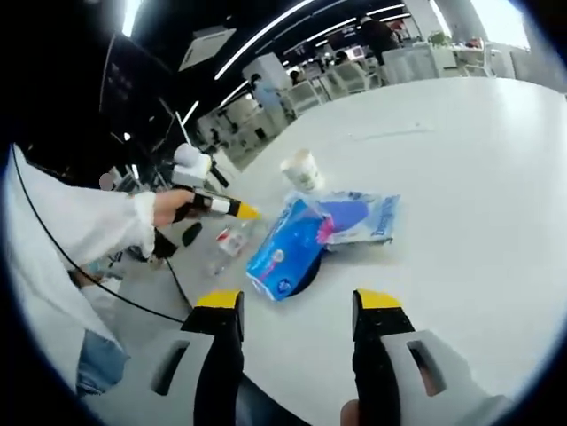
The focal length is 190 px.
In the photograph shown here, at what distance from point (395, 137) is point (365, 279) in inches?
14.04

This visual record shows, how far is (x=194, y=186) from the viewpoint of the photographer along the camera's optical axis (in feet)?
0.986

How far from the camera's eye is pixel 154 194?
0.888ft

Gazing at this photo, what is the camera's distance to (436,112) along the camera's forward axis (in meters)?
0.371

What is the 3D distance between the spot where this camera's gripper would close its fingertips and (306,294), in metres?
0.128

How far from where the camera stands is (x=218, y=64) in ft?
11.061

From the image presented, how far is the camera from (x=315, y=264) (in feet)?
0.872

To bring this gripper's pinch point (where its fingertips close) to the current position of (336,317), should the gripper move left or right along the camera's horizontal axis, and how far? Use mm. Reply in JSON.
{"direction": "right", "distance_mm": 38}

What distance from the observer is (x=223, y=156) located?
2.120 metres

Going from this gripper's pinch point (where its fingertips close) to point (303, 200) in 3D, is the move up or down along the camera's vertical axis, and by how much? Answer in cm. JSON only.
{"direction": "up", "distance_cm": 6.6}

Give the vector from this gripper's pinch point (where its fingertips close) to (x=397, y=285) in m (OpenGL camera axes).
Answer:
(0.107, -0.034, -0.052)

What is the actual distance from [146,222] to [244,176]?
541mm

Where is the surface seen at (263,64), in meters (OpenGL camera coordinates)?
(-0.833, 3.870, -3.950)

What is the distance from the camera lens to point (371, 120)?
1.744ft

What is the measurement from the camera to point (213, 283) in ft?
1.176

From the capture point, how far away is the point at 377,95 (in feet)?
2.319

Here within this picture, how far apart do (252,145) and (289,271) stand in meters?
4.965

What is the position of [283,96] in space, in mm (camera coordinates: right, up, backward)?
(-224, 2205, -3261)

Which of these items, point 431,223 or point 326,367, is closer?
point 326,367

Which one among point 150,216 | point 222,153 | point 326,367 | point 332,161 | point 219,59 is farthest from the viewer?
point 219,59

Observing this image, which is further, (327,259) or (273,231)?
(273,231)

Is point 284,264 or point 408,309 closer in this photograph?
point 408,309

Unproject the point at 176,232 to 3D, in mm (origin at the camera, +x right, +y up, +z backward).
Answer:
(-1260, -273, -1716)

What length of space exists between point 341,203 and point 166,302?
1.498 ft

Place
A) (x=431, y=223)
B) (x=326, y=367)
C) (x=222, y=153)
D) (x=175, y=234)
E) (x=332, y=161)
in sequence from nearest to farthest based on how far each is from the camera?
(x=326, y=367)
(x=431, y=223)
(x=332, y=161)
(x=175, y=234)
(x=222, y=153)

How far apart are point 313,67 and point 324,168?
11.382 ft

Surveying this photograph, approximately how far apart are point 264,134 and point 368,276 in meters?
4.934
